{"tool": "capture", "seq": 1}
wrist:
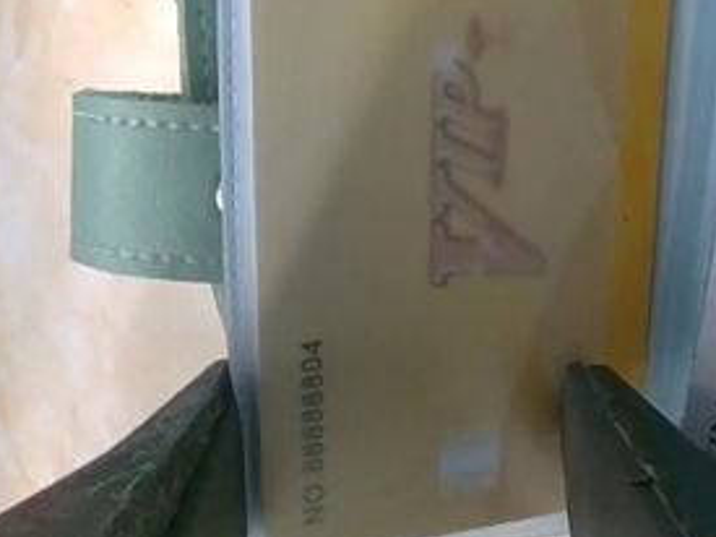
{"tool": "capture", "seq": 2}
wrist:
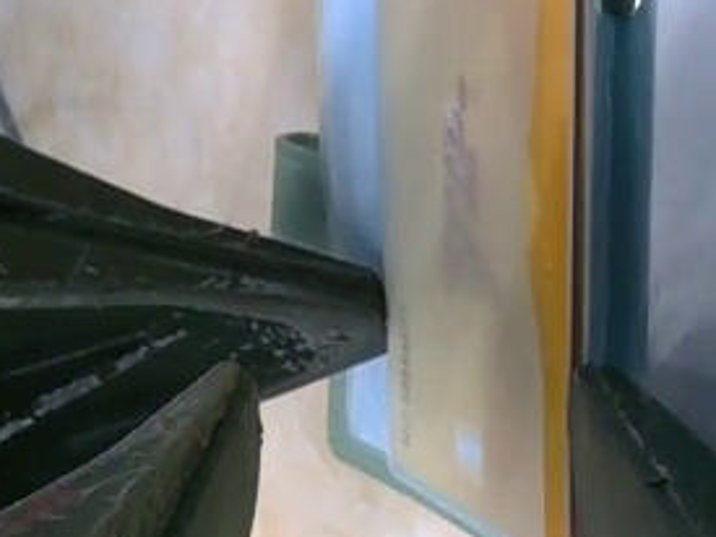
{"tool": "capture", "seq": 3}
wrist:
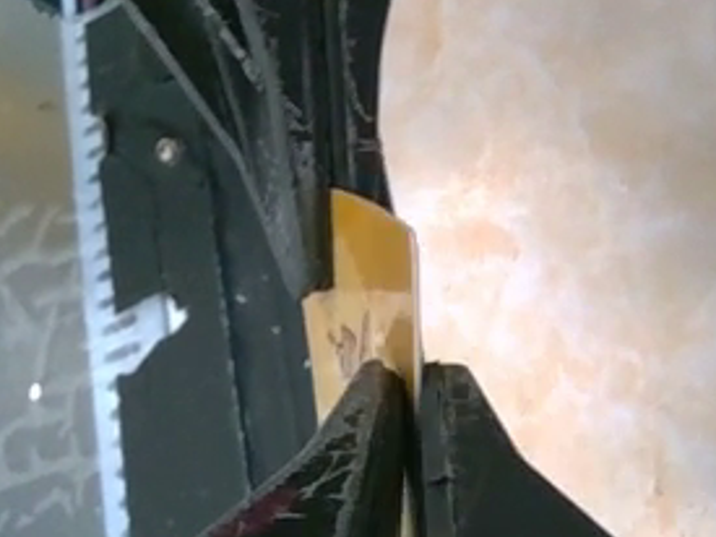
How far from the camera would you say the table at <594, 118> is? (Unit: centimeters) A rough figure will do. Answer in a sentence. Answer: The table at <594, 118> appears at a camera distance of 35 cm.
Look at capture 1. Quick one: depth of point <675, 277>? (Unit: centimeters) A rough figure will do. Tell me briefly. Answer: In camera coordinates, point <675, 277> has a depth of 14 cm.
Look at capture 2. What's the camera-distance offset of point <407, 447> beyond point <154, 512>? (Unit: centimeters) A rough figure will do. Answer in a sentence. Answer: Along the depth axis, point <407, 447> lies beyond point <154, 512> by 9 cm.
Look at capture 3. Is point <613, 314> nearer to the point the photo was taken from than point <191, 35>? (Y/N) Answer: N
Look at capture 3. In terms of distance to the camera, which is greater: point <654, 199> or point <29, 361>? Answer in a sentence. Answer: Out of point <654, 199> and point <29, 361>, the one further from the camera is point <29, 361>.
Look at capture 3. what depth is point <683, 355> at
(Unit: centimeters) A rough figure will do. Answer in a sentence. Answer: The distance from the camera to point <683, 355> comes out to 32 cm.
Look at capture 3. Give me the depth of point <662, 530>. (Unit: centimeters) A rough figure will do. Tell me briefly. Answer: The camera depth at point <662, 530> is 31 cm.
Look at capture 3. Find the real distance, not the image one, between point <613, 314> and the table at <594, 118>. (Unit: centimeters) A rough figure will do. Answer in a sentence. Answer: The distance of point <613, 314> from the table at <594, 118> is about 6 cm.
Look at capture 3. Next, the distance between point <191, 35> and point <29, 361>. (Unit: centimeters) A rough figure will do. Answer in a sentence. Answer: The real-world distance between point <191, 35> and point <29, 361> is approximately 28 cm.
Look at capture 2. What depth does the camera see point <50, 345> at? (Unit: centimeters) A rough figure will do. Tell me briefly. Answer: Point <50, 345> is at a depth of 19 cm.
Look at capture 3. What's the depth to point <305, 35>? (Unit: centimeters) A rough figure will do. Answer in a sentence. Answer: The distance from the camera to point <305, 35> comes out to 17 cm.
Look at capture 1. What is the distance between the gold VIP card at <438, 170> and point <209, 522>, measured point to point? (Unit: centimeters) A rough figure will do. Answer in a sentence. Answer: The straight-line distance between the gold VIP card at <438, 170> and point <209, 522> is 5 cm.
